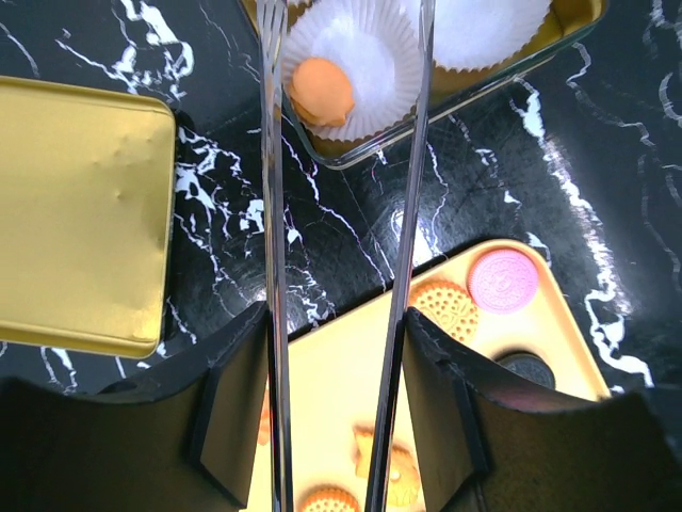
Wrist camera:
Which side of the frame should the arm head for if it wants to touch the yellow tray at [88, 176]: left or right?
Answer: Left.
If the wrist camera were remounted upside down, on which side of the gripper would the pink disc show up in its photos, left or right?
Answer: Left.
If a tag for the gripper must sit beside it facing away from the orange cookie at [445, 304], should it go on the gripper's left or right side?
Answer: Left.
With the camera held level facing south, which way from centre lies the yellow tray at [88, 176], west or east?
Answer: East.
